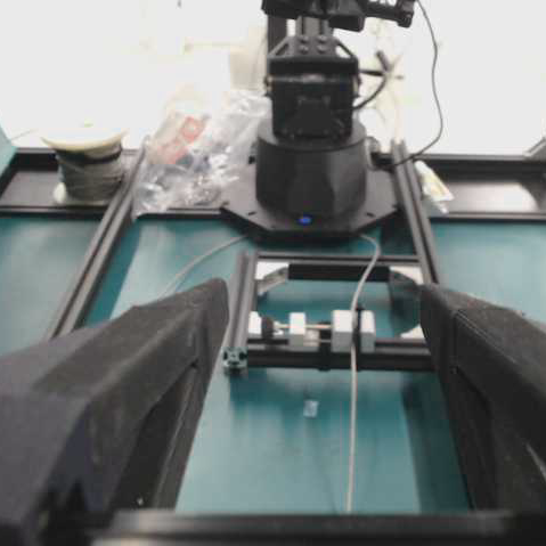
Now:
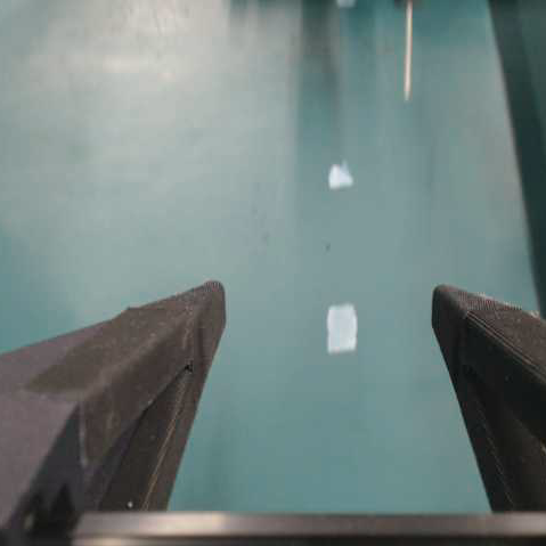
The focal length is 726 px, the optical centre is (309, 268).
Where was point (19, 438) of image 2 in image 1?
on the gripper
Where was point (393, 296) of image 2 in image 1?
out of view
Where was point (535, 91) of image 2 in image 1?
[436, 480]
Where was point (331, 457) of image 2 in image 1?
out of view
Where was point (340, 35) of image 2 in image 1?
[306, 441]
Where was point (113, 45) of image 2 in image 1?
hidden
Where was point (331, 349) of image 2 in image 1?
out of view
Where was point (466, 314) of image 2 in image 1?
on the gripper
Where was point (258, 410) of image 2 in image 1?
out of view
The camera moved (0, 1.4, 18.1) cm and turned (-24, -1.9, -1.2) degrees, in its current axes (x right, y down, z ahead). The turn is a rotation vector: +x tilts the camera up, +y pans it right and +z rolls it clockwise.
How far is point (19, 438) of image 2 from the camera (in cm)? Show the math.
Match in image 1: it moves with the camera, so can't triangulate
Depth by eye ≈ 8.6 cm
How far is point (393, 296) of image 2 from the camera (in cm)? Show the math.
Match in image 1: out of view, so can't triangulate
Depth by eye ≈ 26.3 cm
